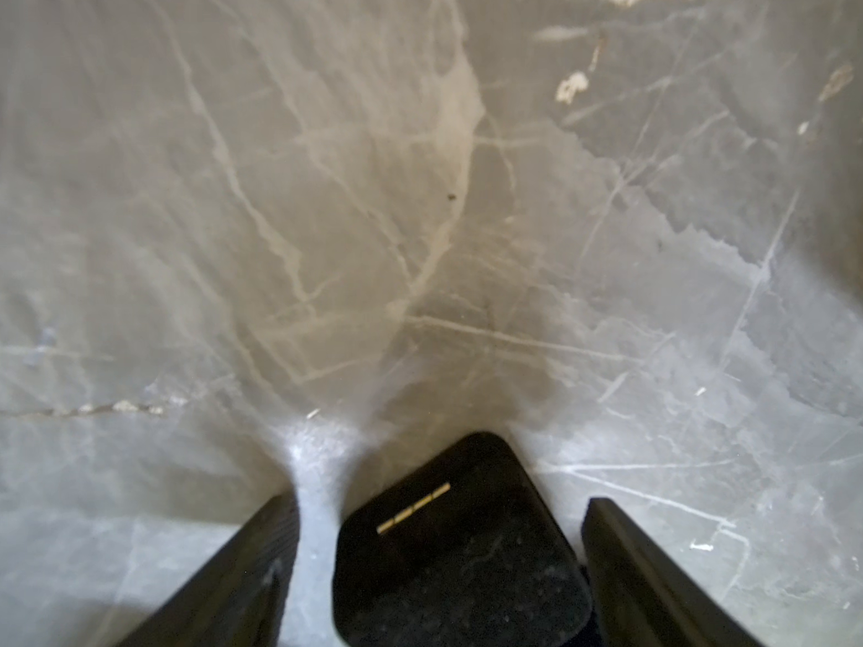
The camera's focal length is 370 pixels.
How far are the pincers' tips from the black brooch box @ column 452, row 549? 9 mm
